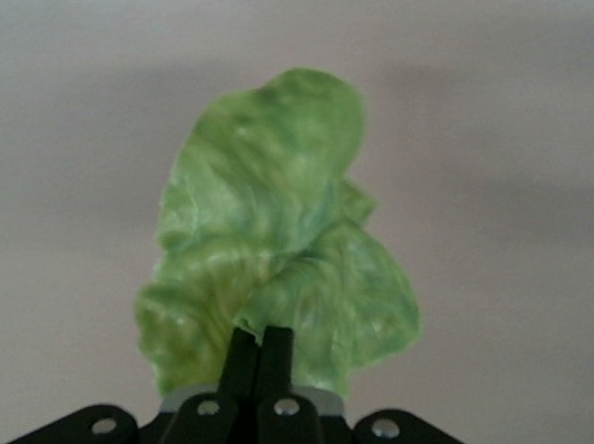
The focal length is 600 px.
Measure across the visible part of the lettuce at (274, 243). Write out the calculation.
True size ≈ 7.0 cm
Edges: (151, 277), (368, 218)
Size in pixels = sqrt((368 - 151)^2 + (277 - 218)^2) = 225 px
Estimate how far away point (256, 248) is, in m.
0.164
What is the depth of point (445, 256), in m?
0.352
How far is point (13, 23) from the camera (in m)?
0.347
